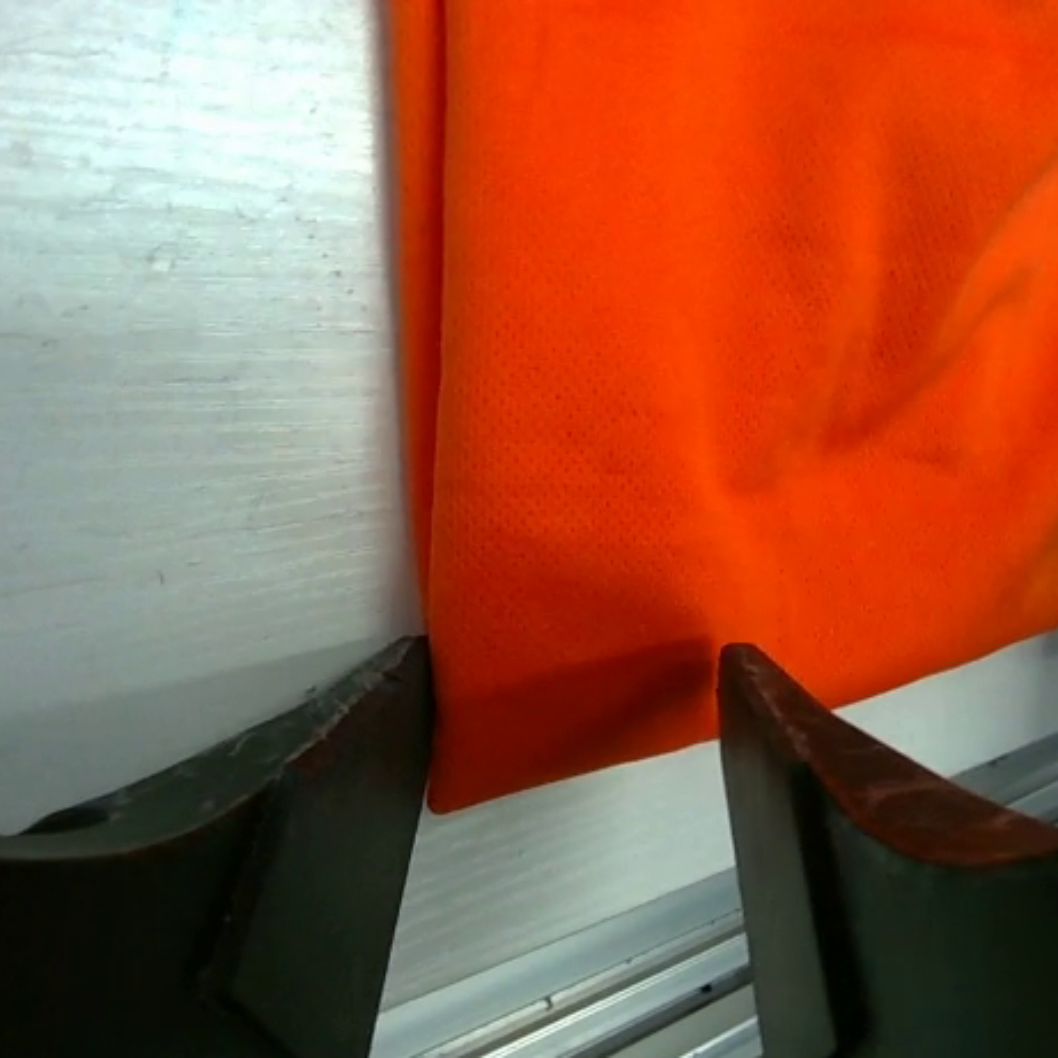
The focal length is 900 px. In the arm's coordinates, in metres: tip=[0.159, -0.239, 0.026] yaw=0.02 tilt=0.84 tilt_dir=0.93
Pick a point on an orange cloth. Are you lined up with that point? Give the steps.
Orange cloth: pixel (799, 299)
Where the gripper would land, going straight down: (569, 660)
Gap right in the picture ≈ 0.044 m
Gap up in the picture ≈ 0.058 m
Picture right, in the arm's axes = (cos(yaw), sin(yaw)) = (cos(0.02), sin(0.02)) = (1.000, 0.020)
Picture up, in the arm's axes = (-sin(yaw), cos(yaw)) = (-0.020, 1.000)
Move = gap right * picture right + gap up * picture up = 0.044 * (1.000, 0.020) + 0.058 * (-0.020, 1.000) = (0.043, 0.059) m
New position = tip + move = (0.159, -0.239) + (0.043, 0.059) = (0.202, -0.180) m
Length of the move = sqrt(0.043^2 + 0.059^2) = 0.073 m
Lined up (within 0.02 m)? 0.073 >= 0.02, so no
